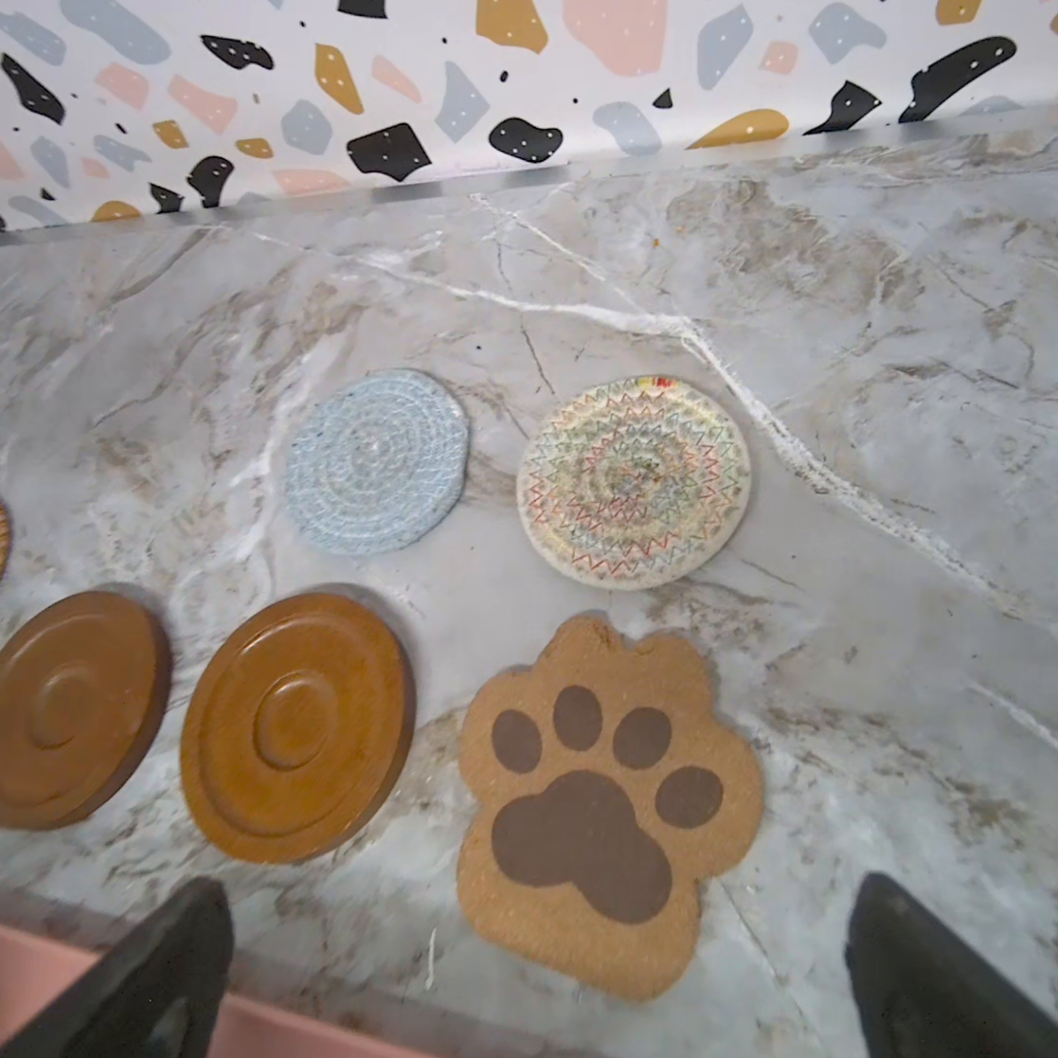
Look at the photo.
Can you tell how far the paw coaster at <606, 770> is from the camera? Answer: 9.6 in
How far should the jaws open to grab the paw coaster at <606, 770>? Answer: 4.5 in
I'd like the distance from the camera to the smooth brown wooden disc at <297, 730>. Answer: 11.2 in
